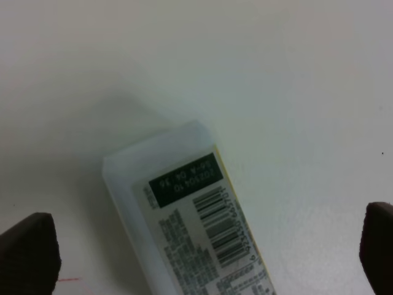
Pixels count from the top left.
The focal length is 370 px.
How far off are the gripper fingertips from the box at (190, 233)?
It measures 0.3 inches.
